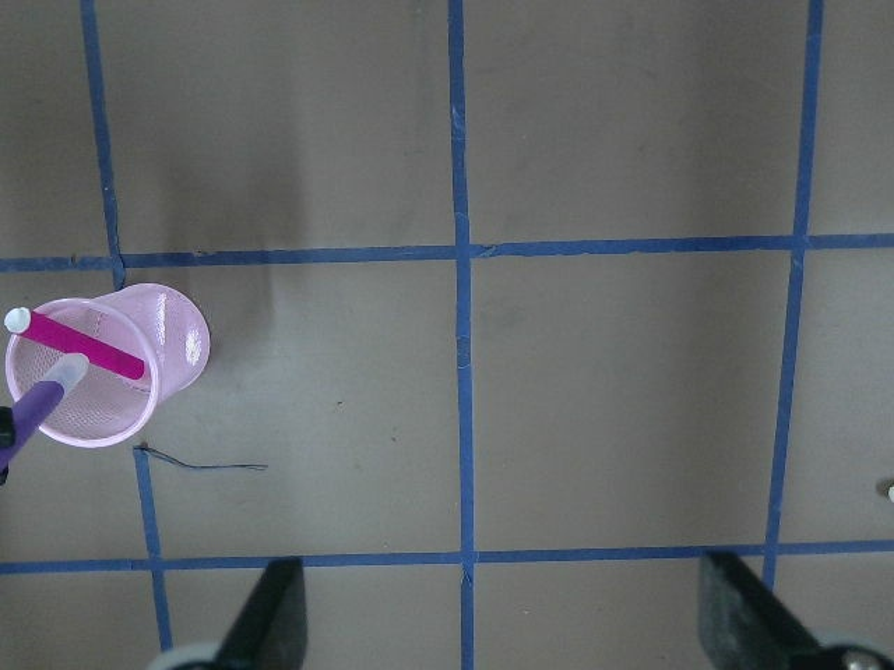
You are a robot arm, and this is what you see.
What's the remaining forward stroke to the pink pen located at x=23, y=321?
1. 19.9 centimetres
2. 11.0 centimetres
1
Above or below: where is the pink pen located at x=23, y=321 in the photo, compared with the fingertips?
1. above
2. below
1
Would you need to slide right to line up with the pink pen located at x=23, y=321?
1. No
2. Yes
1
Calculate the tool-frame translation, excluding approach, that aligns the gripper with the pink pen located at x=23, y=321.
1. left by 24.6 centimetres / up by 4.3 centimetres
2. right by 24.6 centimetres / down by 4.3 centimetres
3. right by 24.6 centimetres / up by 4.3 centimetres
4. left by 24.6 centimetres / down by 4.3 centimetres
1
